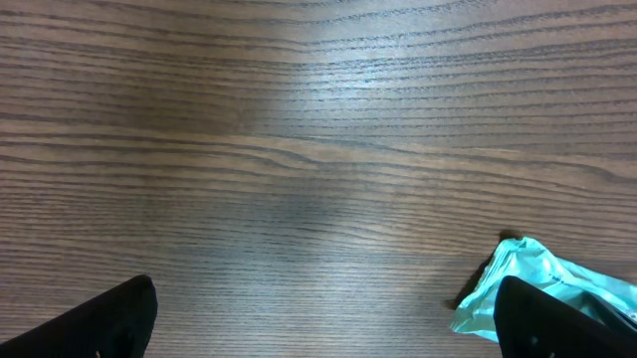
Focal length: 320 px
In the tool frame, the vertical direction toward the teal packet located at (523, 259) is down.
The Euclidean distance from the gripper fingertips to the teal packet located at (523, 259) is 20 centimeters.
